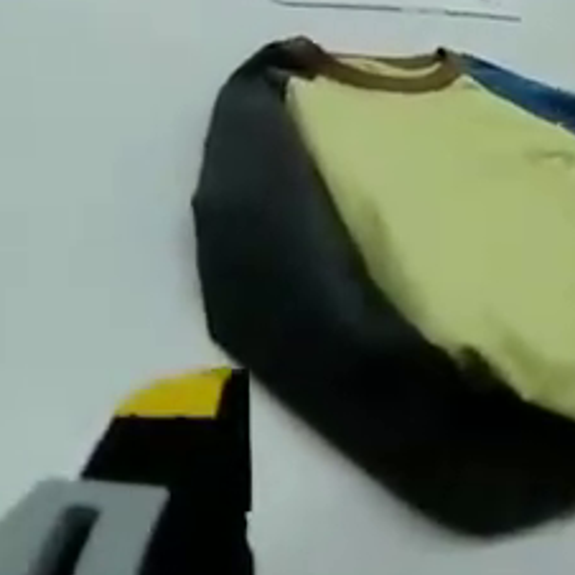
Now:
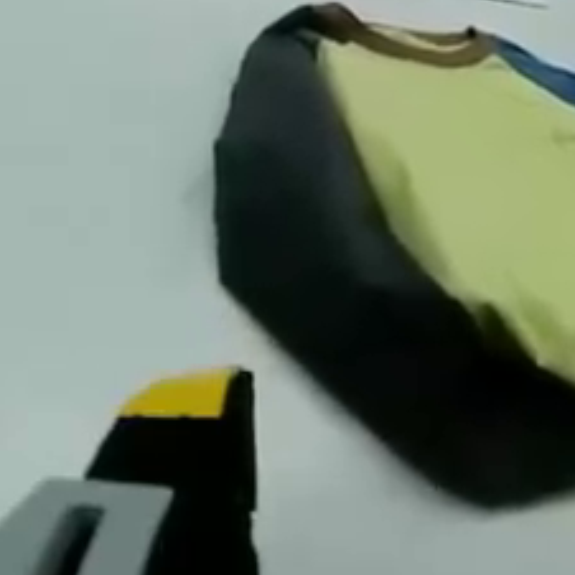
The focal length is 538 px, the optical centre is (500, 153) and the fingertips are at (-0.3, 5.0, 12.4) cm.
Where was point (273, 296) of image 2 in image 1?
[260, 346]
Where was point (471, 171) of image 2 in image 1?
[447, 202]
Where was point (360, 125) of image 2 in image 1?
[331, 167]
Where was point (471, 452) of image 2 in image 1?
[461, 485]
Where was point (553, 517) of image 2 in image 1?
[546, 541]
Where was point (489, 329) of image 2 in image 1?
[471, 370]
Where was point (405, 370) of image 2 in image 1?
[391, 411]
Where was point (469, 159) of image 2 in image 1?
[444, 188]
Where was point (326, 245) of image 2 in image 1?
[308, 297]
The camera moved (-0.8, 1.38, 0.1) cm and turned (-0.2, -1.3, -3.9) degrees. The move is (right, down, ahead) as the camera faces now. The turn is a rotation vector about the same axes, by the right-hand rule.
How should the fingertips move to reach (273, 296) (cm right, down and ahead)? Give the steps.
In image 1: (260, 346)
Lens distortion: too large to triangulate
Depth ≈ 17.9 cm
Right of the camera ≈ -8.3 cm
Down from the camera ≈ 5.2 cm
From the fingertips = (right, down, depth) − fingertips = (-8.3, 5.2, 17.9) − (-0.3, 5.0, 12.4) = (-8.0, 0.2, 5.5) cm
Would the fingertips close on that exact spot? no
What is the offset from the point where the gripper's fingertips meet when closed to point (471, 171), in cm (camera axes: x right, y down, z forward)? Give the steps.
In image 1: (447, 202)
Lens distortion: small
Without the rotation = (447, 202) rotated by (0.2, 1.3, 3.9) degrees = (456, 197)
Parallax in y = 197 − 171 = 26 px
Pixels from centre = 197 − 153 = 44 px
Depth = (focal length × move down − pixels from centre × move ahead) ÷ parallax = (538 × 1.38 − 44 × 0.1) ÷ 26 = (742.44 − 4.4) ÷ 26 = 738.04 ÷ 26 = 28.4 cm
Right of the camera = (x − centre x) × depth ÷ focal length = (471 − 500) × 28.4 ÷ 538 = -1.5 cm
Down from the camera = (y − centre y) × depth ÷ focal length = (171 − 153) × 28.4 ÷ 538 = 1.0 cm
From the fingertips = (right, down, depth) − fingertips = (-1.5, 1.0, 28.4) − (-0.3, 5.0, 12.4) = (-1.2, -4.0, 16.0) cm
Would the fingertips close on that exact spot? no
